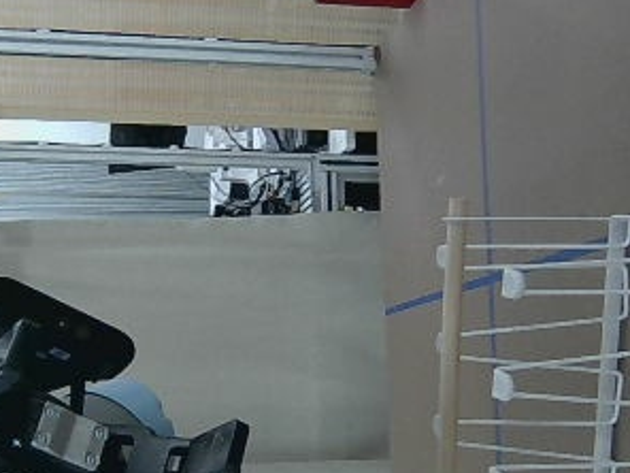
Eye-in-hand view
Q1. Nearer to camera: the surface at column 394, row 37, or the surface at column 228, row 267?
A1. surface at column 394, row 37

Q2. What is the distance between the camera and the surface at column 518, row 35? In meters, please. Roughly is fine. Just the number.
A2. 1.0

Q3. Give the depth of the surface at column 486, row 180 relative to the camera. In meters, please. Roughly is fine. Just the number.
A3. 1.1

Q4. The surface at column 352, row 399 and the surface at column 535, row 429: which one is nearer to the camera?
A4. surface at column 535, row 429

